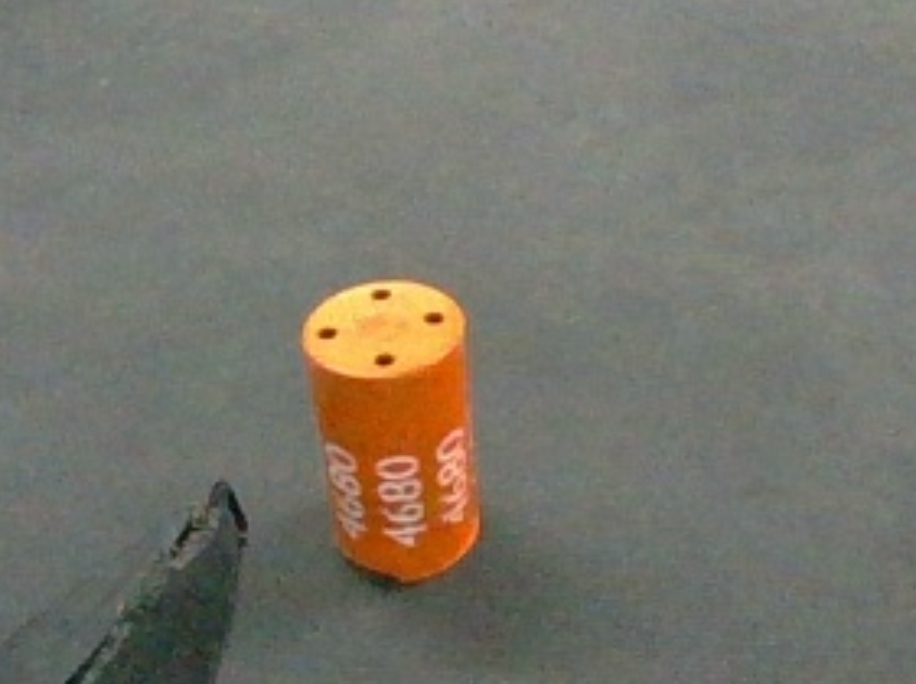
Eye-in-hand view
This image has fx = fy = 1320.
Q1. Wider than 80 mm? I mean the orange cap at column 396, row 434. (yes/no)
A1. no

Q2. What is the longest dimension of the orange cap at column 396, row 434?
A2. approximately 90 mm

